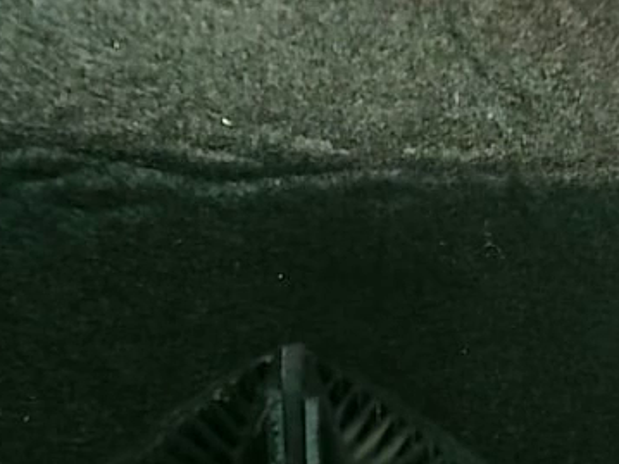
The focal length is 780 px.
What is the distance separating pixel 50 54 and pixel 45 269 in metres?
0.042

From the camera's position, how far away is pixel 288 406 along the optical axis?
0.126 m

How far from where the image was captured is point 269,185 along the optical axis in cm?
15.4

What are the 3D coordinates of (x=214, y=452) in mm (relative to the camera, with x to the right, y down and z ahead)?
(-13, 30, 106)

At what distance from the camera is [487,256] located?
0.512ft

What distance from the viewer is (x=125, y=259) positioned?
159 mm

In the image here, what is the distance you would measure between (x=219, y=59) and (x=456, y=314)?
0.069 metres

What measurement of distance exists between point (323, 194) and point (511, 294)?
0.044m

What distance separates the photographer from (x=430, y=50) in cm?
14.6

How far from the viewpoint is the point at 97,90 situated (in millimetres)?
151

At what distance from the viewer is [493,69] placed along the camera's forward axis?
147 mm

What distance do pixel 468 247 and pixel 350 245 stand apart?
24mm

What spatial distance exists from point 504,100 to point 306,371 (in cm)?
6.4

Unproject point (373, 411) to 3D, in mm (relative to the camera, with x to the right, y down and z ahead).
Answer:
(9, 26, 114)

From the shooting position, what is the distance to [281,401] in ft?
0.410

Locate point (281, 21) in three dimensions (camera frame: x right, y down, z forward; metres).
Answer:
(-0.005, -0.038, 0.146)

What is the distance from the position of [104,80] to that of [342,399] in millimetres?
75

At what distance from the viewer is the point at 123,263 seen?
159 millimetres
